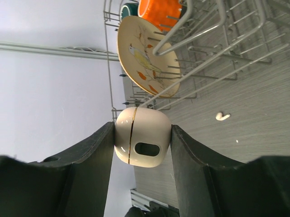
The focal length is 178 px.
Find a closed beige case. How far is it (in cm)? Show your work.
Position in the image: (140, 149)
Edge pixels: (140, 166), (145, 108)
Span in pixels = √((145 − 140)² + (166 − 108)²) = 58 px
Real span ≈ 4.6 cm
Distance from the camera = focal length × real span ÷ span in pixels = 178 × 4.6 ÷ 58 = 14.1 cm
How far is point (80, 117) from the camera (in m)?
0.863
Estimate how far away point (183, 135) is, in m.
0.116
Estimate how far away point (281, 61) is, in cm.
29.1
